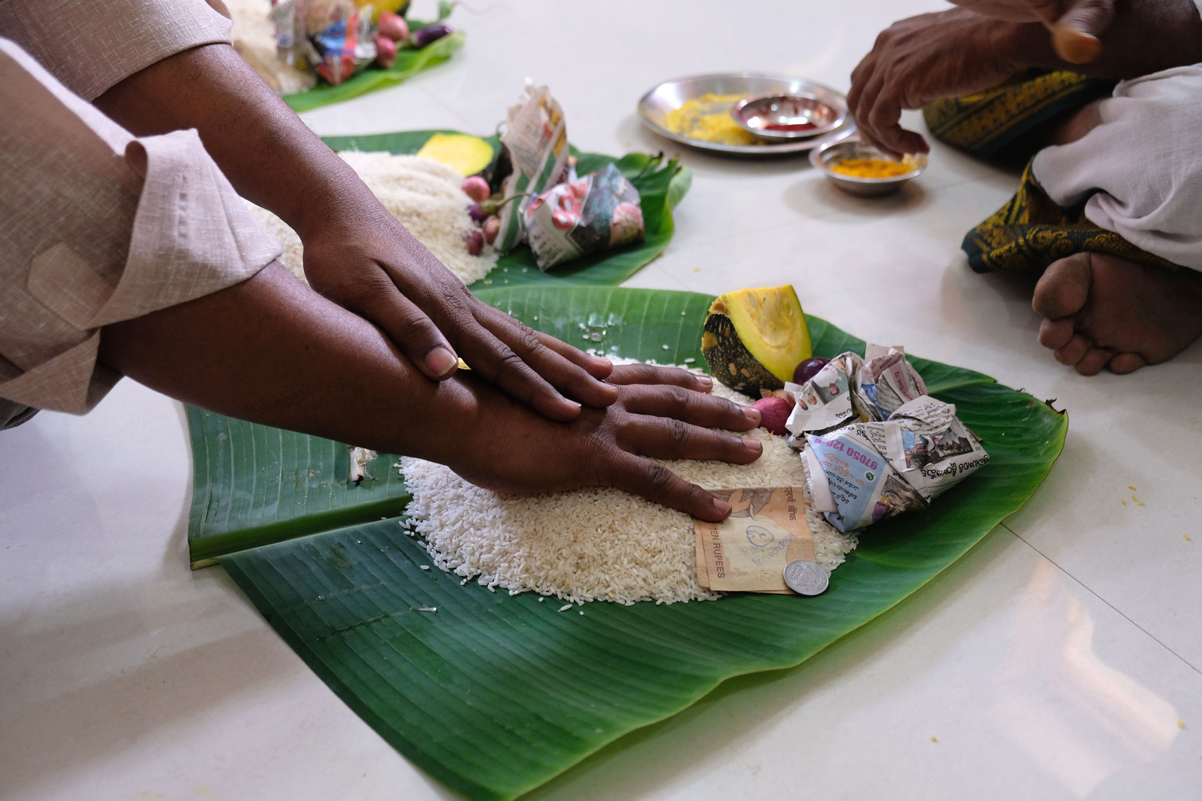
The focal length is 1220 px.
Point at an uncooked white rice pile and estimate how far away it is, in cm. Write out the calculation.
Location: (589, 528)
Endpoints: (416, 532), (853, 536)
Span in pixels = sqrt((853 - 416)^2 + (536 - 532)^2) = 437 px
Actual span ≈ 24.7 cm
Depth = focal length * actual span / span in pixels = 1220 * 24.7 / 437 = 69.0 cm
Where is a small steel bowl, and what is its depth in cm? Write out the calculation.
Location: (857, 183)
Endpoints: (811, 159), (916, 175)
Span in pixels = sqrt((916 - 811)^2 + (175 - 159)^2) = 106 px
Actual span ≈ 9.5 cm
Depth = focal length * actual span / span in pixels = 1220 * 9.5 / 106 = 109.3 cm
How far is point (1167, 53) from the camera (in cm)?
82.7
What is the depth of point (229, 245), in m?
0.58
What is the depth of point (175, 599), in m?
0.69
